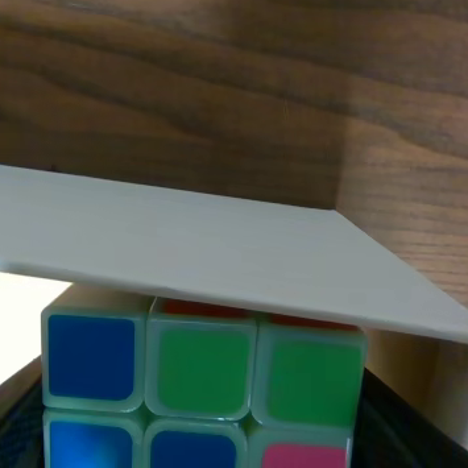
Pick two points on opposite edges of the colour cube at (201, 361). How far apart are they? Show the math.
Real size: about 1.8 cm
Endpoints: (147, 356), (253, 366)
Size in the image = sqrt((253 - 147)^2 + (366 - 356)^2) = 106 px
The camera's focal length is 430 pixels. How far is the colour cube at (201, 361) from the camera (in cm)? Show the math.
Depth = focal length * real size / size in the image = 430 * 1.8 / 106 = 7.3 cm
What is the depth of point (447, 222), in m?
0.166
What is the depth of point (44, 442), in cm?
8.3
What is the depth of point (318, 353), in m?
0.072
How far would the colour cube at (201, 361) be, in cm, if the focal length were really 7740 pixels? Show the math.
Depth = focal length * real size / size in the image = 7740 * 1.8 / 106 = 131.4 cm
